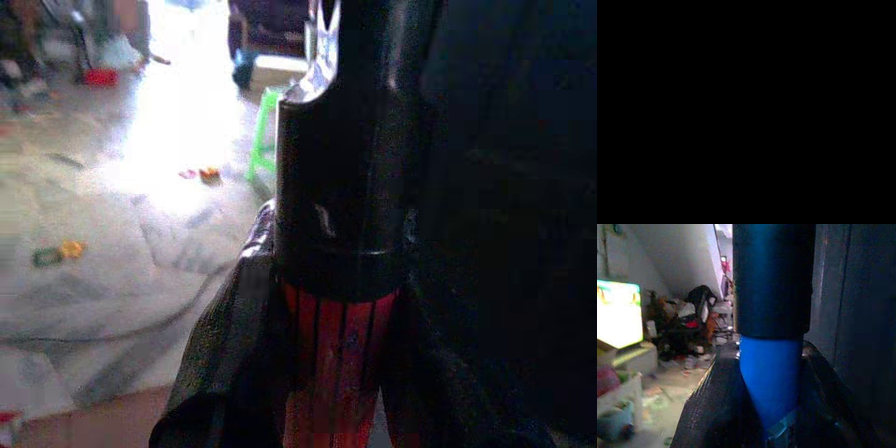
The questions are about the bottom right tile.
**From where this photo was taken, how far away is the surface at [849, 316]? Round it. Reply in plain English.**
62 centimetres from the camera.

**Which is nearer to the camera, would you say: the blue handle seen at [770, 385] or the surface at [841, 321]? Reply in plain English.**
Pretty sure it's the blue handle seen at [770, 385].

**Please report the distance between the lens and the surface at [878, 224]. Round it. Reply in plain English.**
Roughly 54 centimetres from the viewpoint.

